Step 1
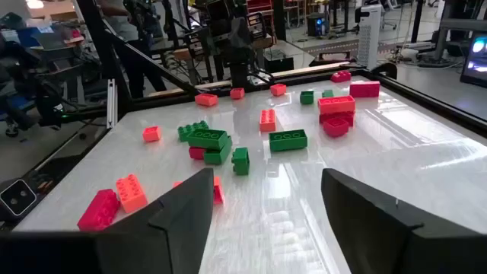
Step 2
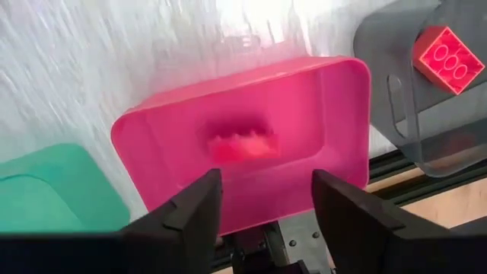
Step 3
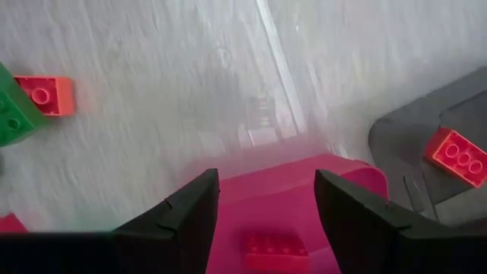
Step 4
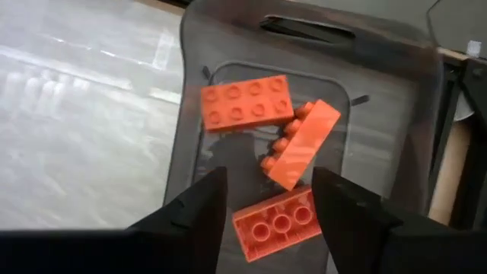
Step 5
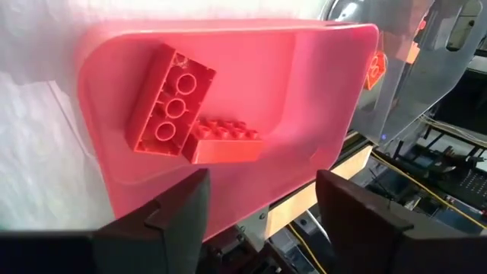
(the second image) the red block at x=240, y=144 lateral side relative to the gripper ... Left.
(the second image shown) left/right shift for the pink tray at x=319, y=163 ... 7.5 cm to the right.
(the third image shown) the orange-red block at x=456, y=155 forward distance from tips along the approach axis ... 12.4 cm.
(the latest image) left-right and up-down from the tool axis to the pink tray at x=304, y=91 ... 5.0 cm to the right, 1.2 cm up.
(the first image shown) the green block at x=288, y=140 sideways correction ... 6.6 cm to the right.
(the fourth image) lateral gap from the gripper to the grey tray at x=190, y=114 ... 5.4 cm to the left.
